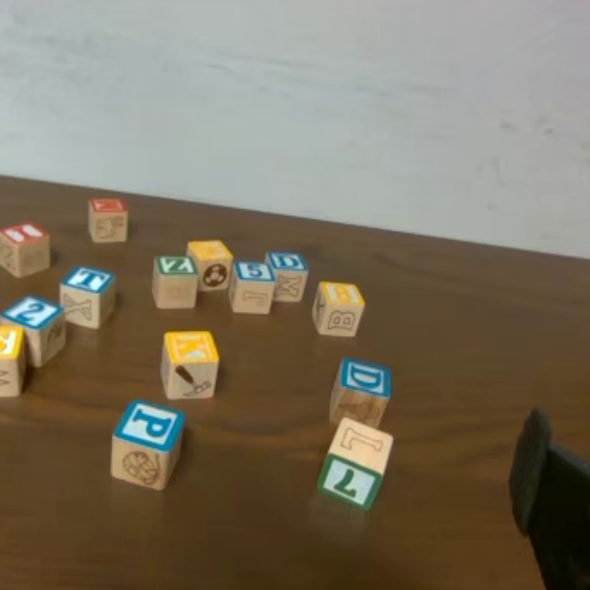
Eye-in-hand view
In reality, the cube seen at 152,423 is 3.2 cm wide.
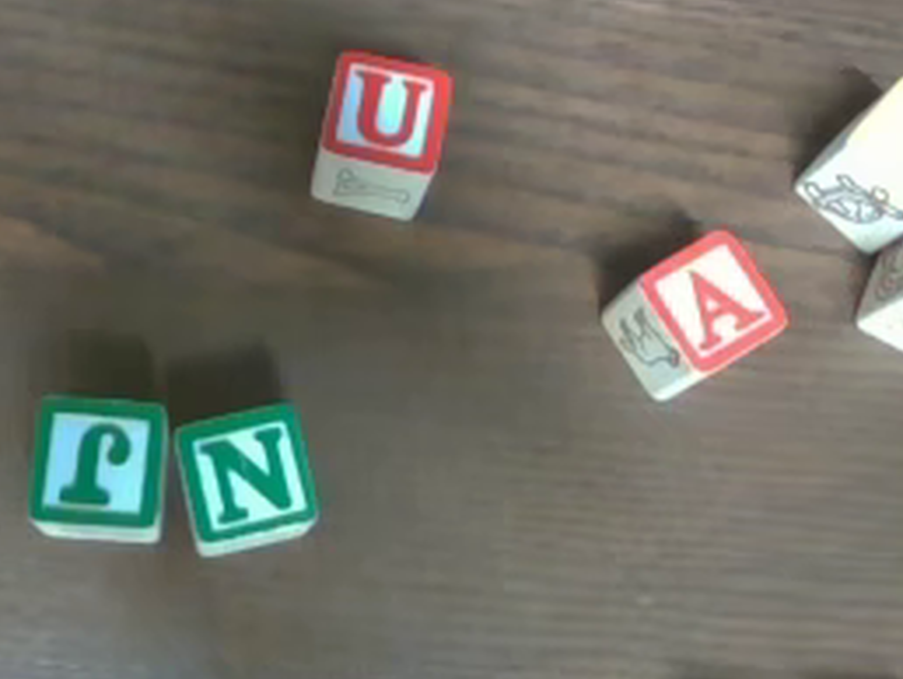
In reality, the green-lettered cube seen at 96,456 is 3.0 cm wide.
